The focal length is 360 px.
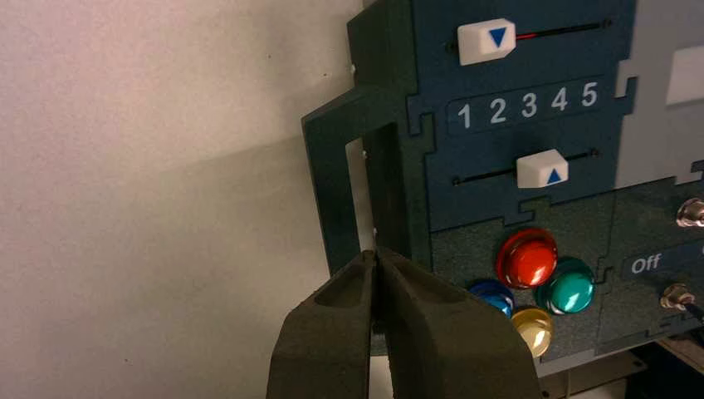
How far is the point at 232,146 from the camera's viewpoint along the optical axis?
8.50 inches

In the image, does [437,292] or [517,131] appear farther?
[517,131]

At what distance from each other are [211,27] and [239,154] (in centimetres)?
7.1

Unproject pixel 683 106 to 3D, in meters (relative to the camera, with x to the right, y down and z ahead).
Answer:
(0.159, -0.045, 0.171)

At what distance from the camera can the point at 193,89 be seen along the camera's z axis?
7.98 inches

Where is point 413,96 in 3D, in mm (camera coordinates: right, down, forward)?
(25, -42, 144)

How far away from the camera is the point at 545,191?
0.170 metres

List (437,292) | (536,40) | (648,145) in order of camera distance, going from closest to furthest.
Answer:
(437,292)
(536,40)
(648,145)

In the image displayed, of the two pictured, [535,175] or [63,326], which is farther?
[63,326]

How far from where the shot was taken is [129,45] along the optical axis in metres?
0.190

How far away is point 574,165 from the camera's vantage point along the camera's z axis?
0.169 meters

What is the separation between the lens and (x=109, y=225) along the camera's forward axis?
21.6cm

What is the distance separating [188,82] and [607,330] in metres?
0.282

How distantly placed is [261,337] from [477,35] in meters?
0.232

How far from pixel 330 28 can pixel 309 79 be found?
3.1 cm

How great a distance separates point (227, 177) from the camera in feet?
0.724

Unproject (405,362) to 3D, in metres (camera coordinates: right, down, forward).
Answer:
(0.016, 0.047, 0.105)

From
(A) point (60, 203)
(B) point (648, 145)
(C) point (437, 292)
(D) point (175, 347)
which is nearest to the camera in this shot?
(C) point (437, 292)

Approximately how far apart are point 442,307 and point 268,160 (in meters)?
0.163

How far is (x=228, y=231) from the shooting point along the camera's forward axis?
0.231 m

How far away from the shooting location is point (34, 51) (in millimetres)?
183

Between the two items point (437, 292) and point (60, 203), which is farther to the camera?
point (60, 203)

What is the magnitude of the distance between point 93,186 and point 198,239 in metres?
0.066
